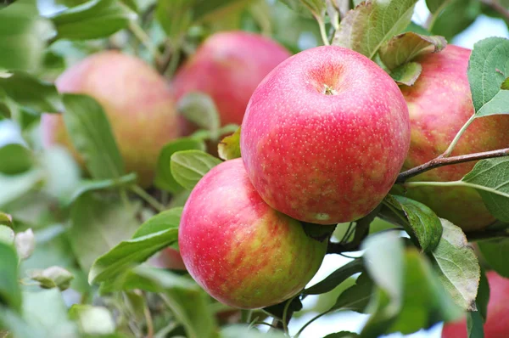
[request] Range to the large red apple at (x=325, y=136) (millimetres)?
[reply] 424 millimeters
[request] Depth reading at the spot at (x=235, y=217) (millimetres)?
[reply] 458 millimeters
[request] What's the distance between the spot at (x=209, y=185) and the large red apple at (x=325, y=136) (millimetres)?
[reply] 76 millimeters
